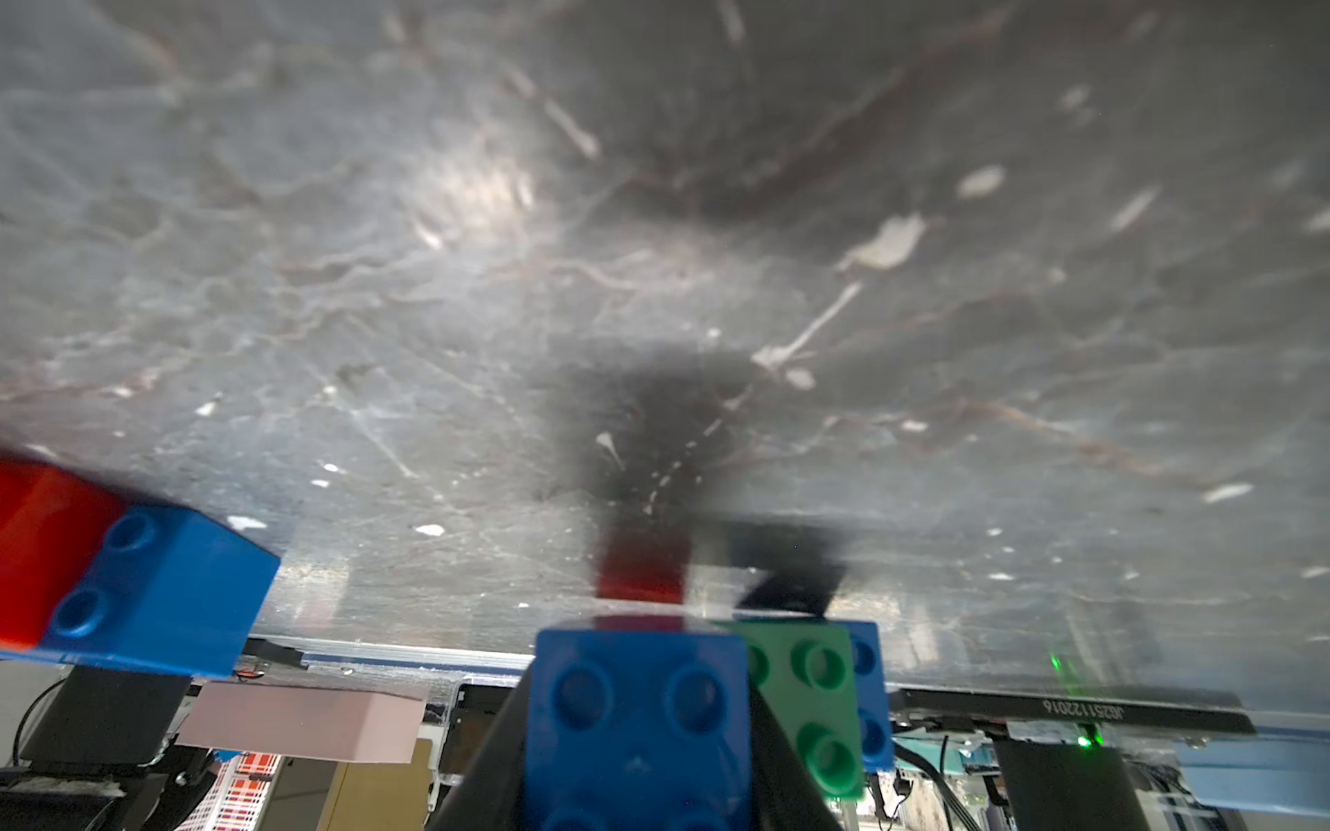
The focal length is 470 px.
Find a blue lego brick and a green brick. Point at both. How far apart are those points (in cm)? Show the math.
Blue lego brick: pixel (639, 757), depth ≈ 6.6 cm
Green brick: pixel (801, 659), depth ≈ 10.6 cm
Difference in the image plane ≈ 3.7 cm
Depth difference = 10.6 − 6.6 = 4.0 cm
Straight-line distance = √(difference in the image plane² + depth difference²) = √(3.7² + 4.0²) = 5.4 cm
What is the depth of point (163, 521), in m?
0.113
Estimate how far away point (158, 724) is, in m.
0.315
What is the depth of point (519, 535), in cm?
11.6
